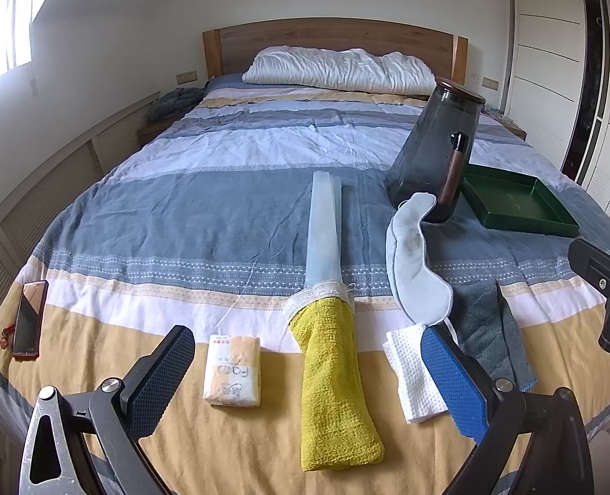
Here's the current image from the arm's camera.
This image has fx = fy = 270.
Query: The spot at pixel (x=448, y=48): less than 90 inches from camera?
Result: yep
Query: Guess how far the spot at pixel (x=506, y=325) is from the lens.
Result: 8.9 inches
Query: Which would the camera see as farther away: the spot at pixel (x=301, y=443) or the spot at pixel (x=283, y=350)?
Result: the spot at pixel (x=283, y=350)
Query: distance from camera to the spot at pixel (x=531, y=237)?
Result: 15.3 inches
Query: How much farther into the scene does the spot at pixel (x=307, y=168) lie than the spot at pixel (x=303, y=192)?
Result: 3.0 inches
